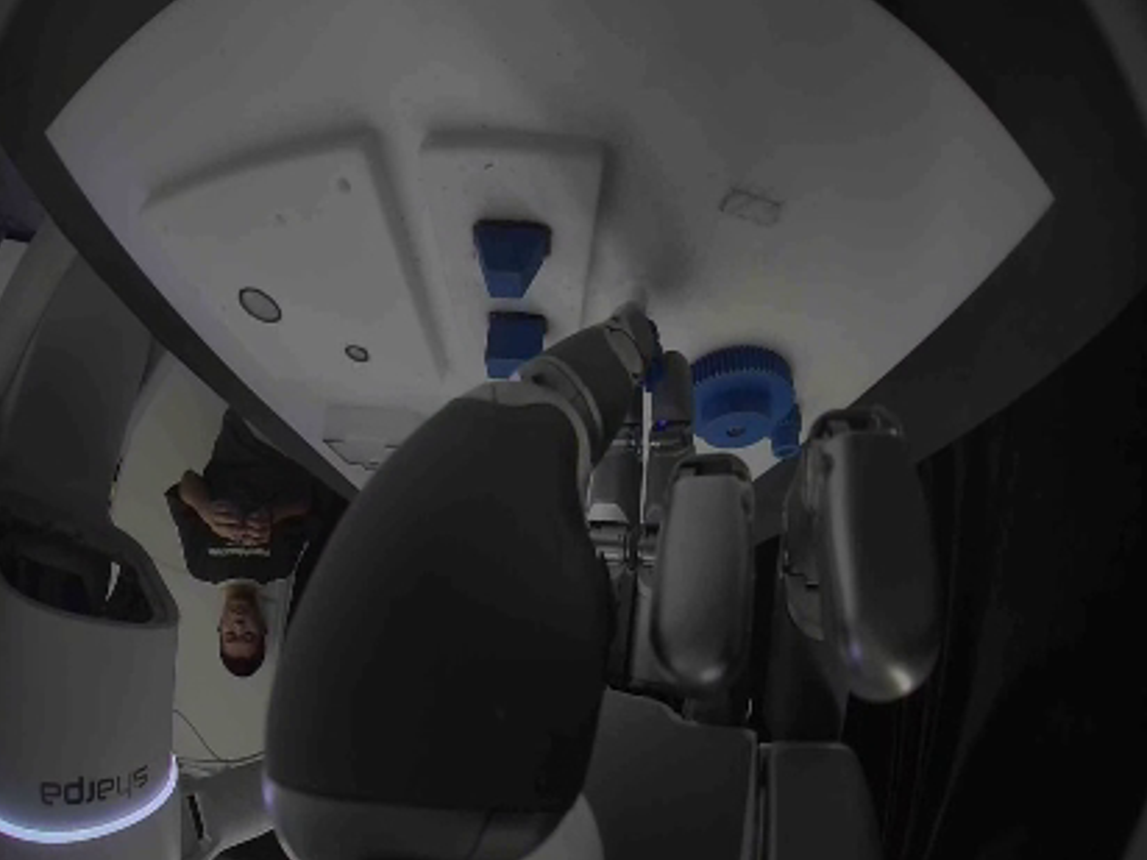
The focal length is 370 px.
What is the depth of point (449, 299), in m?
0.146
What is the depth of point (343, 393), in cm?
21.7
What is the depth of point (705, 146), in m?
0.085
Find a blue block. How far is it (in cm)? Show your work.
Pixel: (510, 257)
Edges: (512, 224), (512, 296)
Apparent size = 296 − 224 = 72 px
Actual size ≈ 1.9 cm
Distance = focal length × actual size / apparent size = 370 × 1.9 / 72 = 9.8 cm
